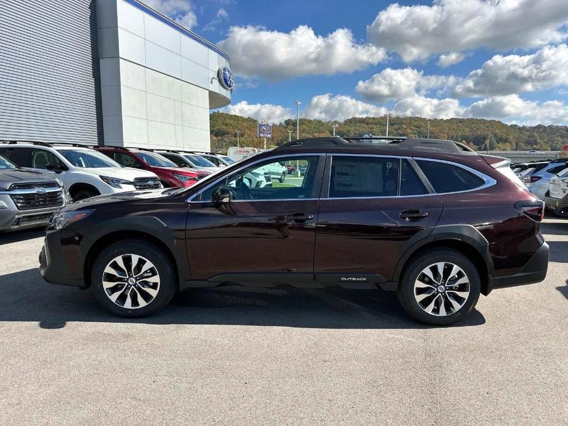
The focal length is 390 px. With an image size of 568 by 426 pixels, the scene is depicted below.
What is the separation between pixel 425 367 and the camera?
295cm

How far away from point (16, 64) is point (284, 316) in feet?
56.1

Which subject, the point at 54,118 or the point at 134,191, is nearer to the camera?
the point at 134,191

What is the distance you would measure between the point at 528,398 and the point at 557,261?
4527 mm

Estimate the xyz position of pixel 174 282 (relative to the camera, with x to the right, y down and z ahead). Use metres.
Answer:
(-1.05, 0.66, 3.74)

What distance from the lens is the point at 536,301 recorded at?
14.4 ft

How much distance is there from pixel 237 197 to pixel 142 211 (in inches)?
35.6

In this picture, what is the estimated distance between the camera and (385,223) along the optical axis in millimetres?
3527

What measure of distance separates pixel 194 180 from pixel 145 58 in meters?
12.9

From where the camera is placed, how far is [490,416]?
2389 mm

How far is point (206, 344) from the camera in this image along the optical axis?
3291 mm

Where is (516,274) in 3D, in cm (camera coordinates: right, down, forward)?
(216, 57, 362)

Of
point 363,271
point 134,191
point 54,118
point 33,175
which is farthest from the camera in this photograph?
point 54,118

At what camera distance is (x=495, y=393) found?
2.63m

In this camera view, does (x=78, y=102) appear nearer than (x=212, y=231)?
No

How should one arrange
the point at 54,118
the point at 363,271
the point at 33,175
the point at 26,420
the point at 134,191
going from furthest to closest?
1. the point at 54,118
2. the point at 33,175
3. the point at 134,191
4. the point at 363,271
5. the point at 26,420

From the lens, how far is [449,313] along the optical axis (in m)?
3.63

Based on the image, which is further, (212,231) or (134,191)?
(134,191)

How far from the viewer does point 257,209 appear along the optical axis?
143 inches

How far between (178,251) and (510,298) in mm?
3756

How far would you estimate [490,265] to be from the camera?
3.56 meters

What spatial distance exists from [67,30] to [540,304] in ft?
66.8

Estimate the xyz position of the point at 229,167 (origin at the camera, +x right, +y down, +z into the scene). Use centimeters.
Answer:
(-53, -44, 379)
